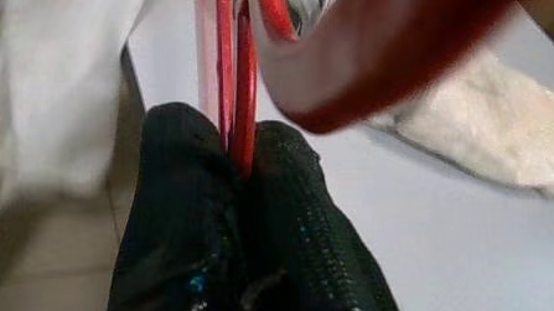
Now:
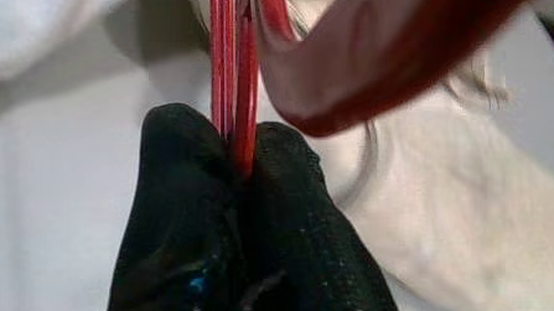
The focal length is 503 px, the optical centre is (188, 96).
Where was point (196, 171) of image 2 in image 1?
on the gripper
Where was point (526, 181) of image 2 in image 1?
[516, 83]
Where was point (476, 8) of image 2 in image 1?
on the gripper
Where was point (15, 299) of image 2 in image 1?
hidden
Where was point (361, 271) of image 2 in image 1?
on the gripper
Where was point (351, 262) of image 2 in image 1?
on the gripper
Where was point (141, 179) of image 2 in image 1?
on the gripper
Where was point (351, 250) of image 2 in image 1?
on the gripper
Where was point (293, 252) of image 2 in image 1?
on the gripper
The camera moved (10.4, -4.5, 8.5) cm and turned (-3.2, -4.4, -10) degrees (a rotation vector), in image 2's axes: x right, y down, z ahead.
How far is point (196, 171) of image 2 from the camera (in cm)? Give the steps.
Same point in image 1: it moves with the camera, so can't triangulate
Estimated depth ≈ 7.1 cm
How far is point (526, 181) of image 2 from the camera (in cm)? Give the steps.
Same point in image 1: (516, 83)
Lens distortion: small
Without the rotation = (516, 83) rotated by (3.2, 4.4, 10) degrees = (573, 117)
Disparity in y = 117 − 181 = -64 px
Pixels from centre = 117 − 96 = 21 px
Depth = (focal length × move down − pixels from centre × move ahead) / disparity = (503 × (-4.5) − 21 × 8.5) / (-64) = (-2263.5 − 178.5) / (-64) = -2442 / (-64) = 38.2 cm
